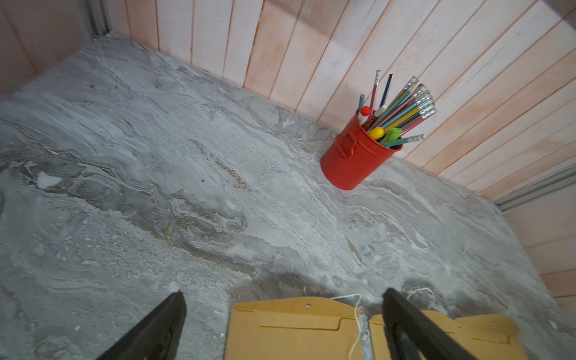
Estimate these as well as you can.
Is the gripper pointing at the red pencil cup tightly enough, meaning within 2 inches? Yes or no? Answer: no
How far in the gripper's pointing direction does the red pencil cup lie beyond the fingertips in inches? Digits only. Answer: 10.2
